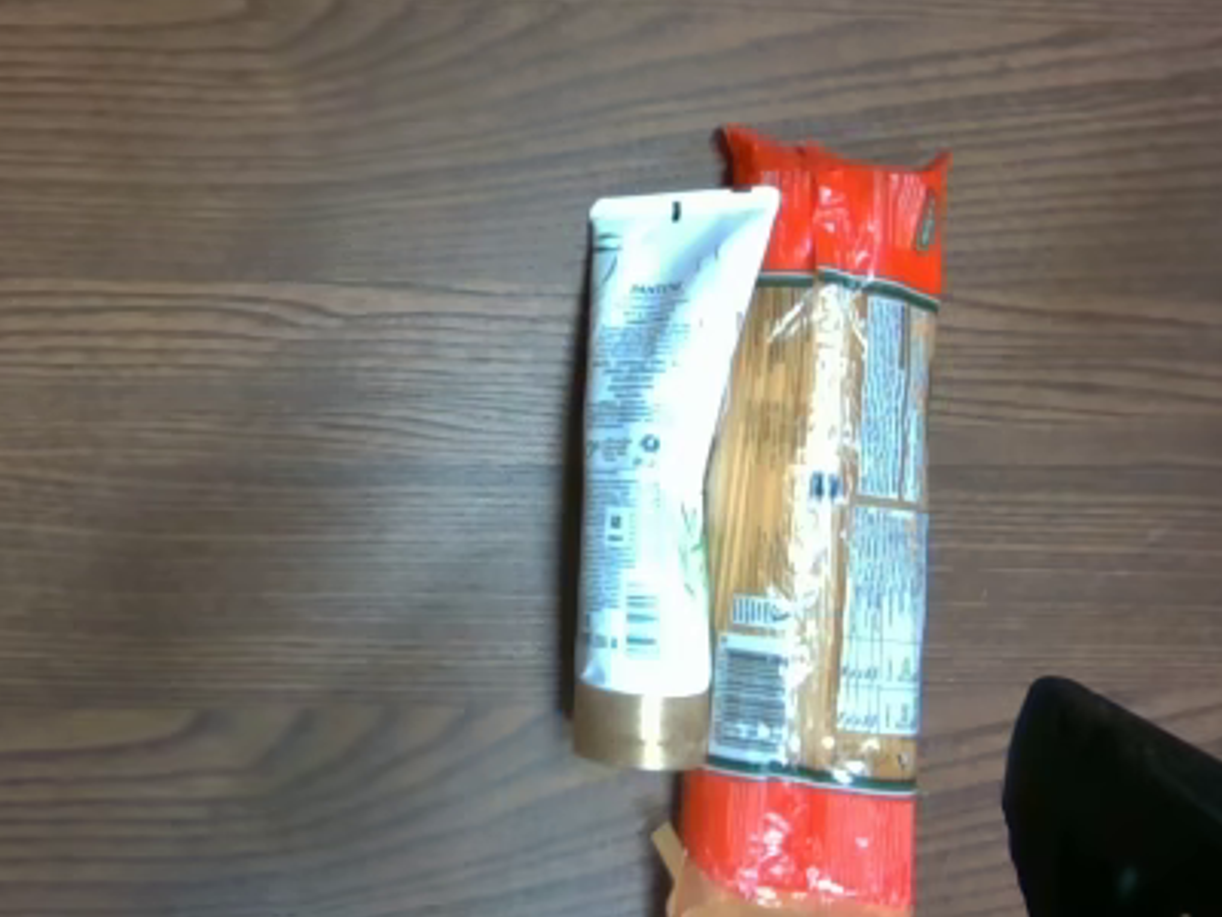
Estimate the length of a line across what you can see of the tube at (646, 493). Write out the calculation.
Real size ~ 20.8 cm
Opposite edges: (611, 761), (685, 195)
Size in pixels = sqrt((685 - 611)**2 + (761 - 195)**2) = 571 px
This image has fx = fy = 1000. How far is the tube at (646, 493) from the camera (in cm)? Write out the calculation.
Distance = focal length * real size / size in pixels = 1000 * 20.8 / 571 = 36.4 cm
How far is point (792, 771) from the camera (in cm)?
34.9
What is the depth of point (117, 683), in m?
0.368
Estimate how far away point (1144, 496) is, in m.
0.411
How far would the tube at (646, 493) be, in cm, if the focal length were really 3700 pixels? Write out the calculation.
Distance = focal length * real size / size in pixels = 3700 * 20.8 / 571 = 134.8 cm
